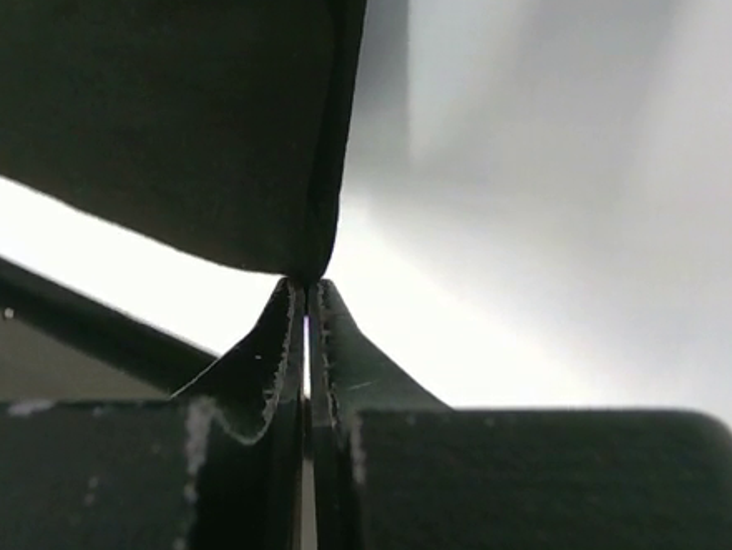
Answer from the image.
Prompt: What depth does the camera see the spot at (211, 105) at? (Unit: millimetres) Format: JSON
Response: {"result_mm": 189}

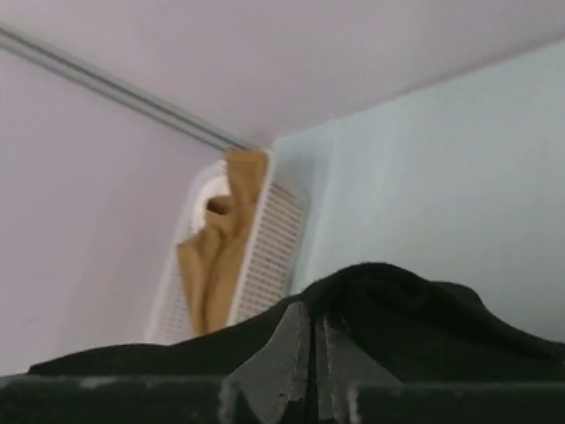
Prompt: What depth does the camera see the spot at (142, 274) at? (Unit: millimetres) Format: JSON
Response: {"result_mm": 940}

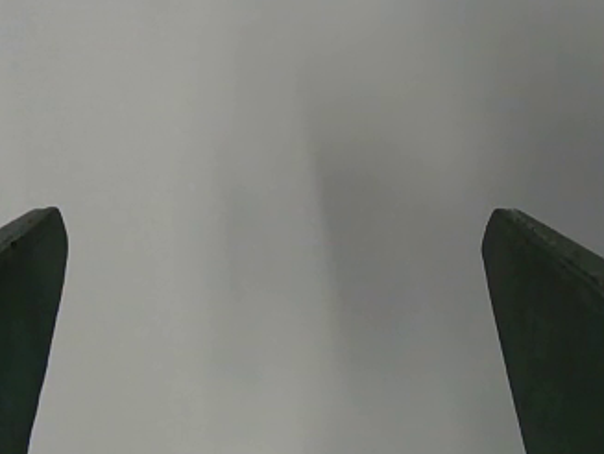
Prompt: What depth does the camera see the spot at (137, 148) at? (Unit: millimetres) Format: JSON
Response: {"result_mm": 281}

